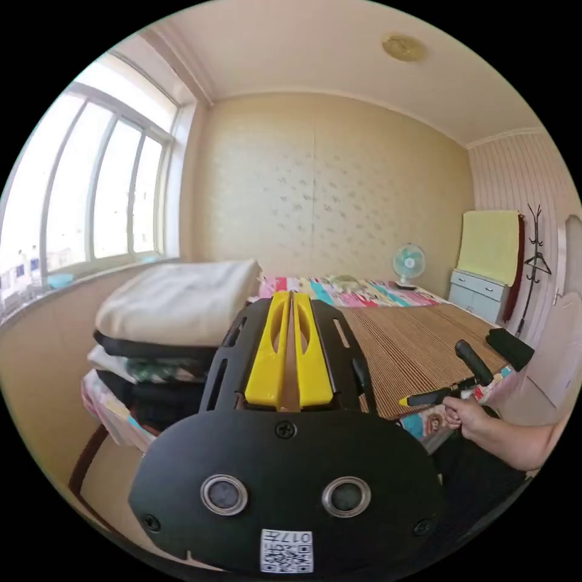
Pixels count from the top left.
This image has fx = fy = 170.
Prompt: Tell me which of the bed located at (413, 345) and the point at (270, 228) is more distant from the lens. Format: JSON
Response: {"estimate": "point at (270, 228)"}

Prompt: What is the depth value of the point at (200, 252) (m)? Format: JSON
Response: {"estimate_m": 2.16}

Prompt: Tell me how far into the scene the point at (417, 217) sits, measured from the camera. [m] Format: JSON
Response: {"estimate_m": 2.01}

Prompt: For this image, determine the depth of the point at (308, 202). [m] Format: JSON
Response: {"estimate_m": 2.01}

Prompt: Please estimate how far the bed located at (413, 345) lies from the point at (411, 196). [m] Format: JSON
Response: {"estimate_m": 2.34}

Prompt: i need the depth for the point at (256, 256)
[m] Format: JSON
Response: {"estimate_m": 2.19}

Prompt: Distance of the point at (411, 196) from the lens (m)? Format: JSON
Response: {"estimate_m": 1.92}

Prompt: Checking: how far is the point at (256, 256) from the point at (364, 197) (m)? Format: JSON
Response: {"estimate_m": 1.68}

